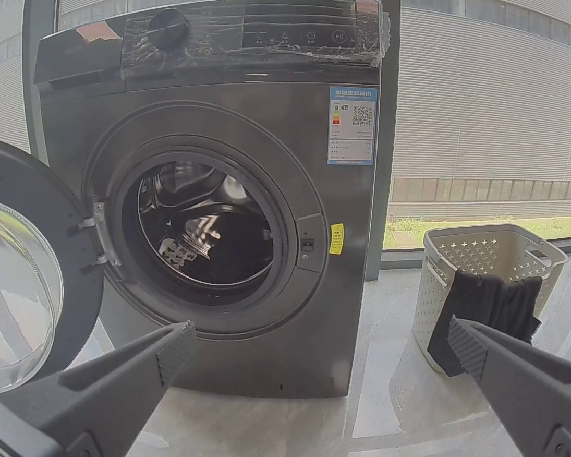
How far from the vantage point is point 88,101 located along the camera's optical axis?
36.2cm

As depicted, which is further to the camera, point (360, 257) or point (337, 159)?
point (360, 257)

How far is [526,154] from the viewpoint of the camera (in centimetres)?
93.2

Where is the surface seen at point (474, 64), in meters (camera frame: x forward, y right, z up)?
(0.784, 0.740, 0.629)

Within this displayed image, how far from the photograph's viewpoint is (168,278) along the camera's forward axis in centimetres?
56.6

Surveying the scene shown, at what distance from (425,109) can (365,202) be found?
0.77 metres

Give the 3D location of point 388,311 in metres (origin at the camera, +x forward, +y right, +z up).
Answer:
(0.932, 0.366, -0.310)

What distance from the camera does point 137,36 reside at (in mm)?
311

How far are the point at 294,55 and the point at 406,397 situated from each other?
2.655 ft

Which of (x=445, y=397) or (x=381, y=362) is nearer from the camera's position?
(x=445, y=397)

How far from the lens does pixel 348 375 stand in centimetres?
59.4

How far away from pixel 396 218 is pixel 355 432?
2.764ft

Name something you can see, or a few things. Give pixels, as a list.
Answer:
- drum [206, 225]

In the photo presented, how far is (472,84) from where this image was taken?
824 mm

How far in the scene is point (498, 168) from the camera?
0.98 meters

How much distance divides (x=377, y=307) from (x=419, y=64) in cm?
92.6

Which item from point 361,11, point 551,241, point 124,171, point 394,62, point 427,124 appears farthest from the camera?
point 551,241

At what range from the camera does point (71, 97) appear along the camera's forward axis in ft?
1.18
